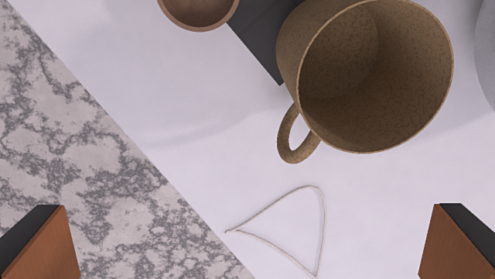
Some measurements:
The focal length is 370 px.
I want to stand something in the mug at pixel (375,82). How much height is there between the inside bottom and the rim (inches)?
about 4.2 inches

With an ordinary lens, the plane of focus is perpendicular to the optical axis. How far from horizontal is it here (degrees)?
about 24°

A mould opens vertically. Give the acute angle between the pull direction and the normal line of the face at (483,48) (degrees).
about 75°

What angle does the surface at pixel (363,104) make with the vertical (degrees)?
about 2°

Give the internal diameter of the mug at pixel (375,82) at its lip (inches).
about 3.6 inches

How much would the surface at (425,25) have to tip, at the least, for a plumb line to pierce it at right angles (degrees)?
about 90°

